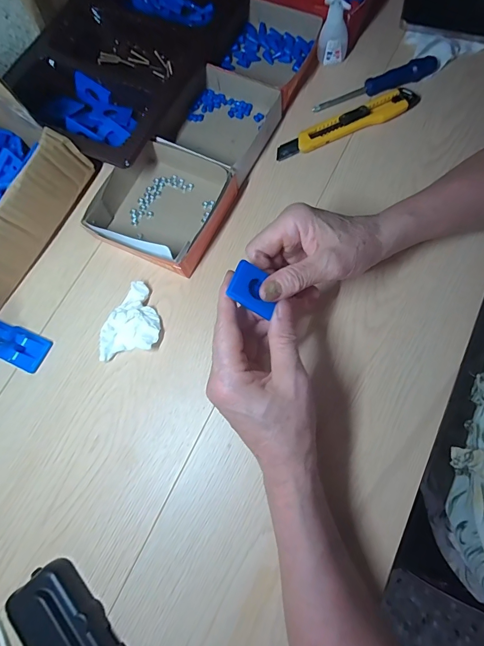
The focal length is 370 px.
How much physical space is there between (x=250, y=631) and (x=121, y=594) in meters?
0.11

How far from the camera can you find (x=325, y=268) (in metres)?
0.28

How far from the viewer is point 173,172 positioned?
0.42m

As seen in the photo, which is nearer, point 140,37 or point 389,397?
point 389,397

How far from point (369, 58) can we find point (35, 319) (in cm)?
49.2

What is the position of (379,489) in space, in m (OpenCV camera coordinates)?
(0.124, 0.147, 0.318)

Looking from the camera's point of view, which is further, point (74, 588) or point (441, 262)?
point (441, 262)

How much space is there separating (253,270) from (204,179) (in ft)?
0.58

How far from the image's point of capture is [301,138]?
406mm

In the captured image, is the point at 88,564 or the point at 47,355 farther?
the point at 47,355

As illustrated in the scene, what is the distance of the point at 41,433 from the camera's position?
362 mm

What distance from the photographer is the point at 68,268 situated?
414 mm

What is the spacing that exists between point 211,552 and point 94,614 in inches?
3.98

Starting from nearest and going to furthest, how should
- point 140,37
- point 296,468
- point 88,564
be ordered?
point 296,468 → point 88,564 → point 140,37

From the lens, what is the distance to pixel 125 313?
368 mm

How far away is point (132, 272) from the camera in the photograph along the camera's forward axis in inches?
15.72

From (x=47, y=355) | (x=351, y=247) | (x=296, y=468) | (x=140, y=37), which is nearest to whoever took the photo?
(x=296, y=468)

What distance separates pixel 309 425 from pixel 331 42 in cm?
43.1

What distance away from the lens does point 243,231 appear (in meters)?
0.40

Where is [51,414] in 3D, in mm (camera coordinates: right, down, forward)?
(-173, 84, 367)

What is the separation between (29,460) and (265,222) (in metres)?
0.32

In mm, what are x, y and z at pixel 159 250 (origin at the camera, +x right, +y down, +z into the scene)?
(-77, -72, 369)

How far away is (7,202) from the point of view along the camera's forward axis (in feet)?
1.19
